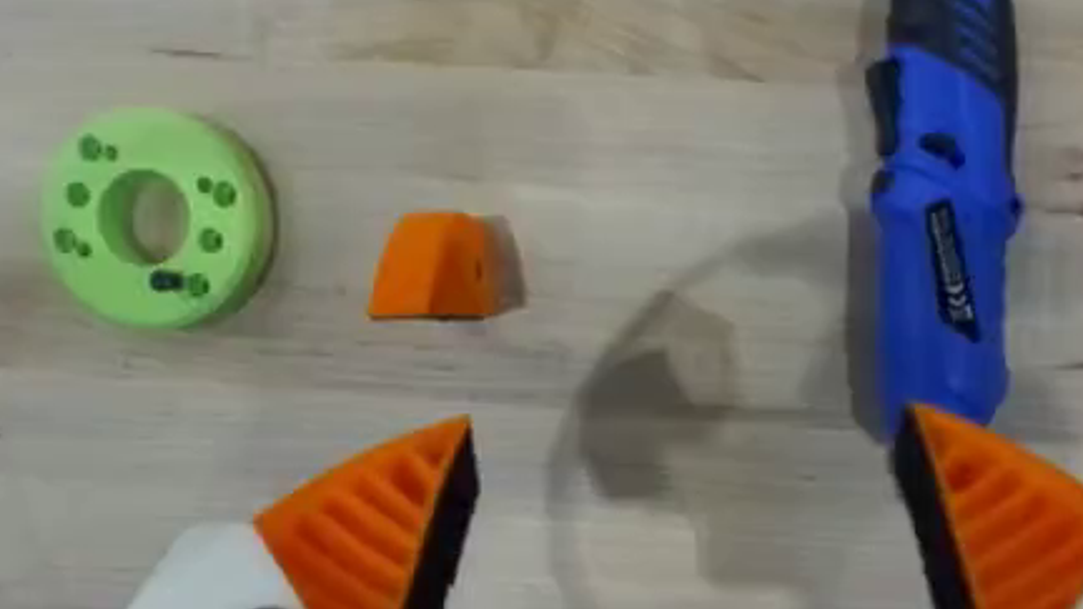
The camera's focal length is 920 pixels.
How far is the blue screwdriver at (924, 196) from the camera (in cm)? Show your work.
True size ≈ 5.3 cm
Edges: (870, 198), (1018, 195)
Size in the image = √((1018 - 870)² + (198 - 195)²) = 148 px
Depth = focal length × true size / size in the image = 920 × 5.3 / 148 = 32.9 cm
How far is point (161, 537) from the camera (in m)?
0.396
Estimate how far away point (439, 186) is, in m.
0.379
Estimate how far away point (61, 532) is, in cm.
39.8
